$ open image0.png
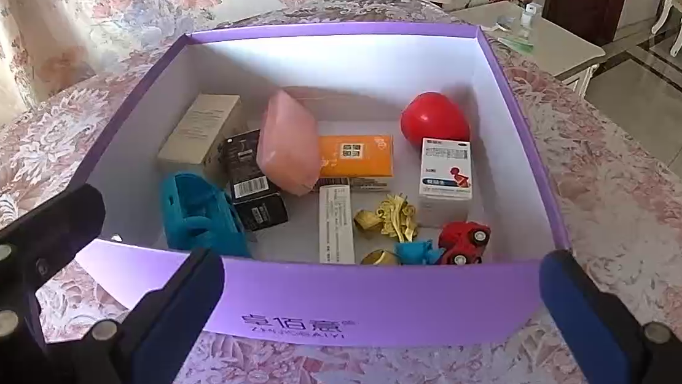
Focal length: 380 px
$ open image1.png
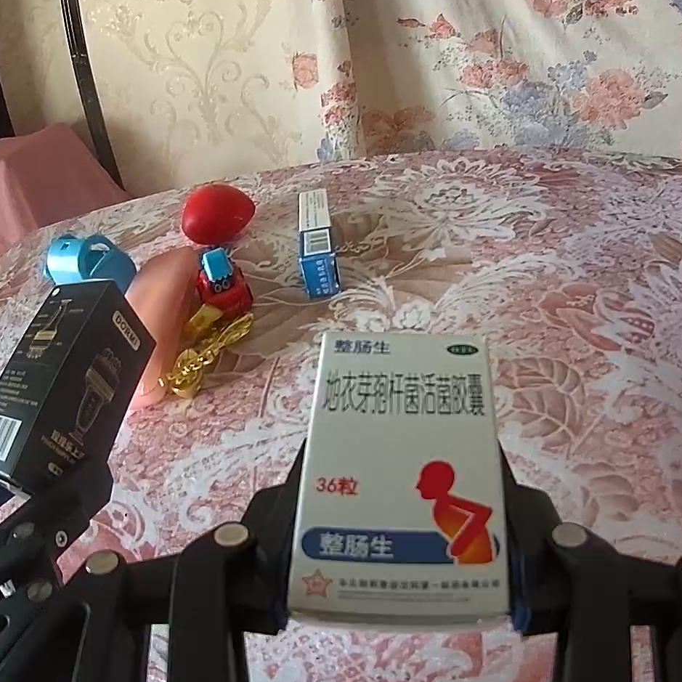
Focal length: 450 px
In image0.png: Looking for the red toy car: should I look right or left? right
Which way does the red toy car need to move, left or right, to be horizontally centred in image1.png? right
